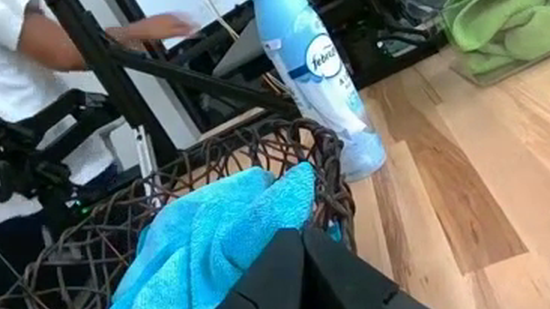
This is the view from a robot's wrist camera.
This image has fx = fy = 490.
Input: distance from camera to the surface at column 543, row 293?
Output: ~28.2 centimetres
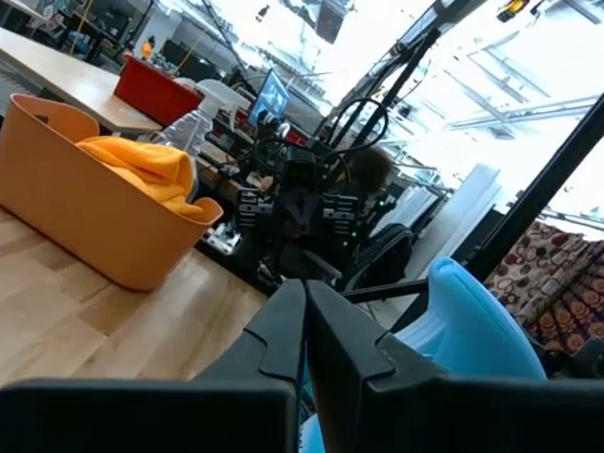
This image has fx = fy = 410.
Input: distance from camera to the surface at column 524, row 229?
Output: ~77.8 centimetres
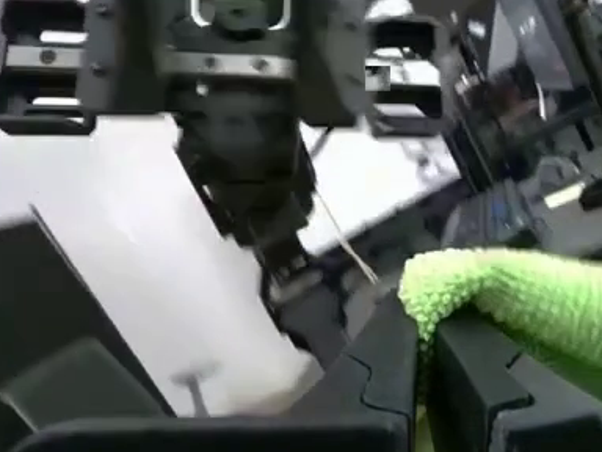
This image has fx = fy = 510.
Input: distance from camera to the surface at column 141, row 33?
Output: ~18.6 centimetres
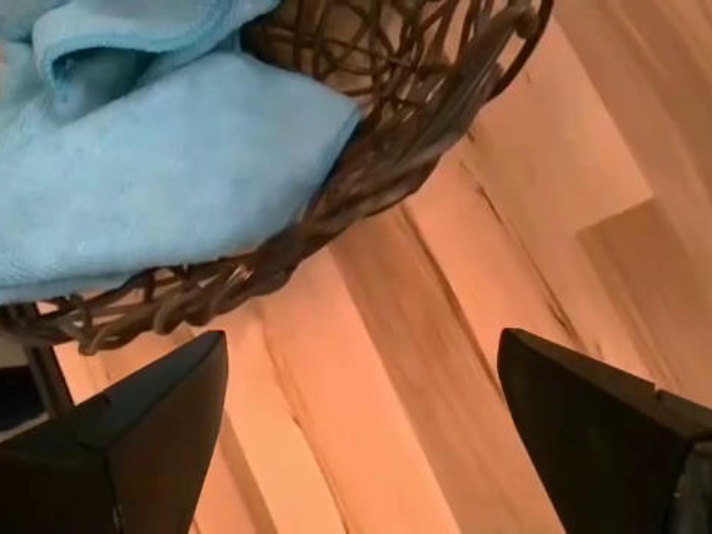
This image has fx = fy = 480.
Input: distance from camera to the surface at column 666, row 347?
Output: ~19.6 centimetres
